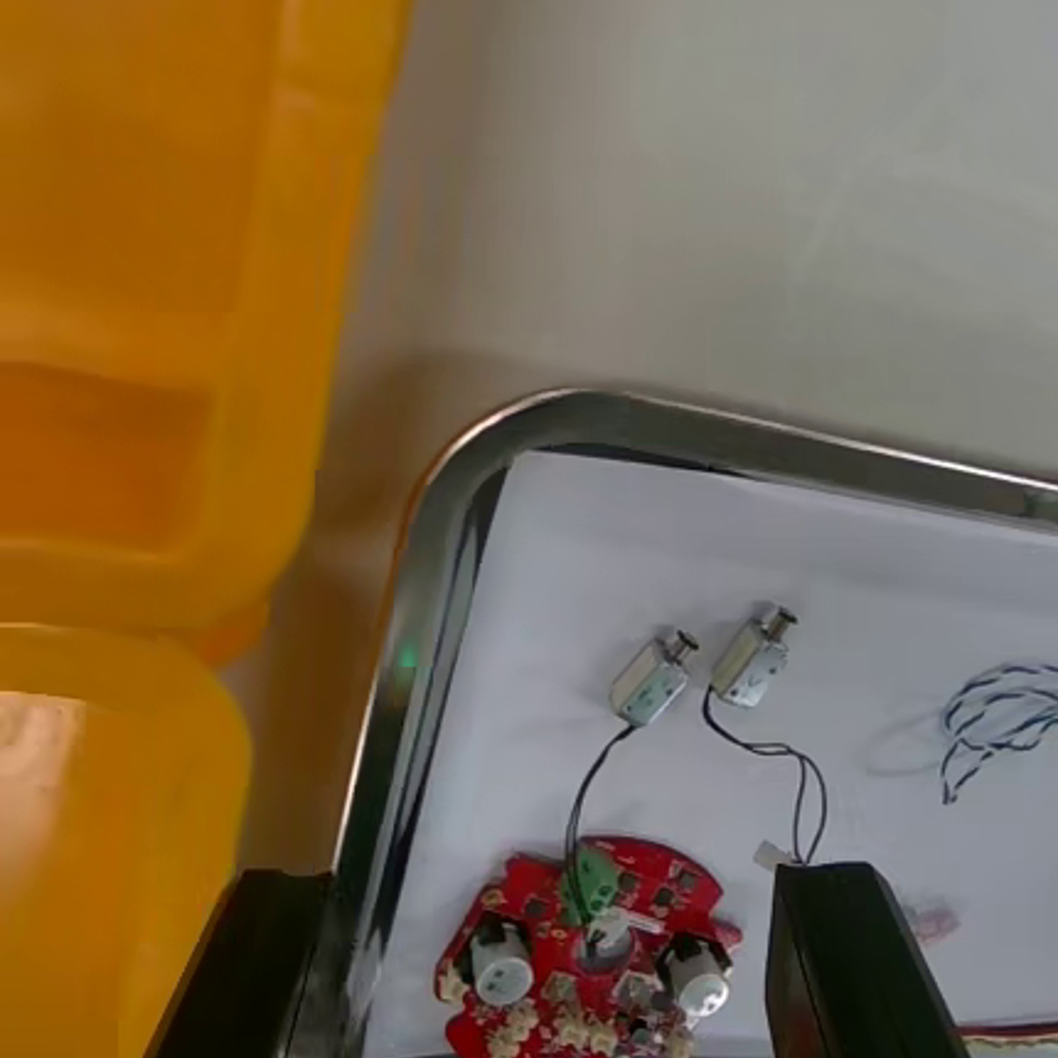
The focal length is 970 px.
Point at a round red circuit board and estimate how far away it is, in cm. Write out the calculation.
Position in the image: (576, 1019)
Edge pixels: (443, 998), (735, 930)
Apparent span = √((735 − 443)² + (998 − 930)²) = 300 px
Actual span ≈ 9.2 cm
Depth = focal length × actual span ÷ apparent span = 970 × 9.2 ÷ 300 = 29.7 cm
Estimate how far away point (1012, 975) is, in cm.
33.4
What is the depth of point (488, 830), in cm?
27.2
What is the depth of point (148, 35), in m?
0.187
